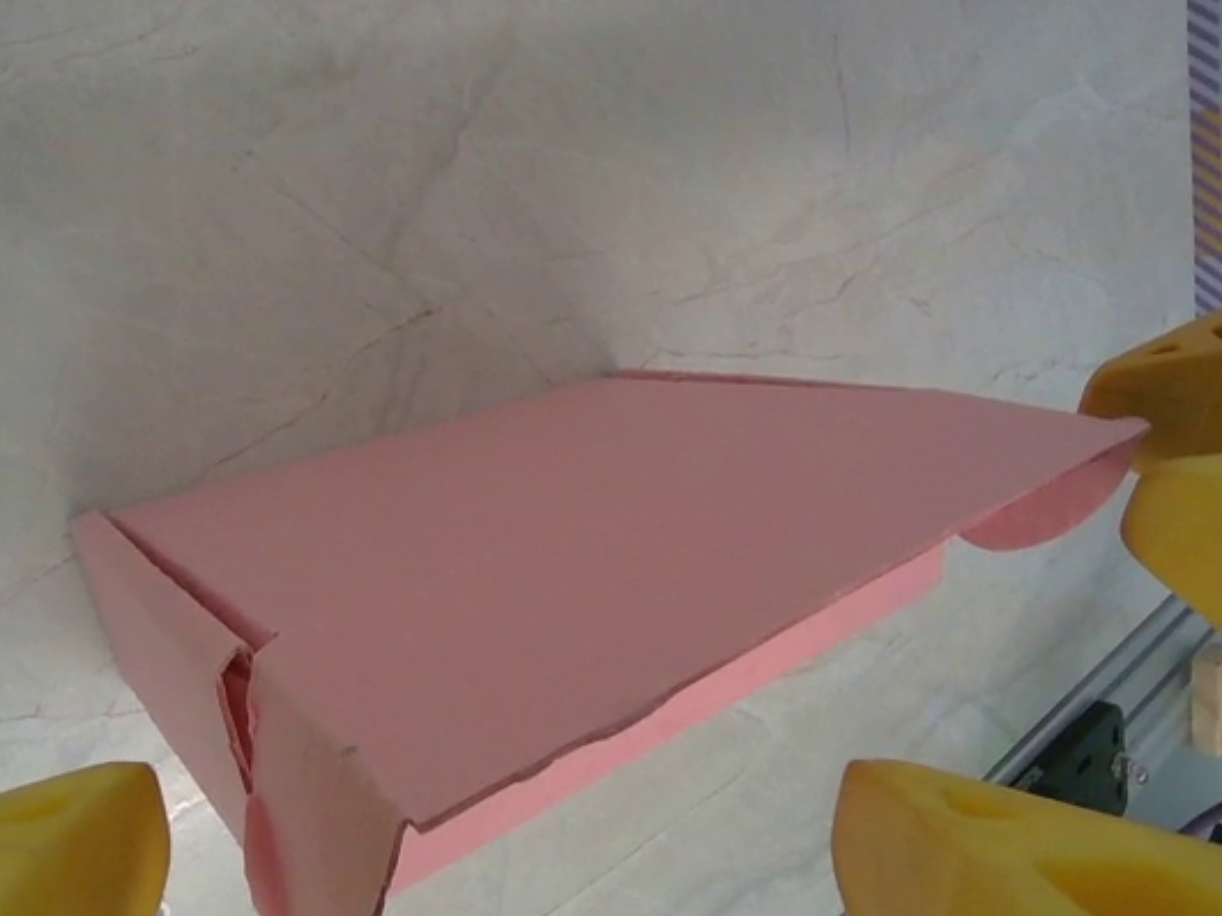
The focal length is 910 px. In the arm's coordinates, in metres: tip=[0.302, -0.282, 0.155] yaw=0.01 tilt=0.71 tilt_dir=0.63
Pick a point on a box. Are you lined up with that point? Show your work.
Box: pixel (551, 583)
Where the gripper would land, going straight down: (153, 600)
Error right in the image ~ 0.022 m
Error up in the image ~ 0.019 m
Image right, in the arm's axes = (cos(yaw), sin(yaw)) = (cos(0.01), sin(0.01)) = (1.000, 0.010)
Image up, in the arm's axes = (-sin(yaw), cos(yaw)) = (-0.010, 1.000)
Move = error right * image right + error up * image up = 0.022 * (1.000, 0.010) + 0.019 * (-0.010, 1.000) = (0.022, 0.019) m
Goal = tip + move = (0.302, -0.282) + (0.022, 0.019) = (0.324, -0.263) m
Distance to move = sqrt(0.022**2 + 0.019**2) = 0.029 m
Lined up (within 0.02 m)? 0.029 >= 0.02, so no
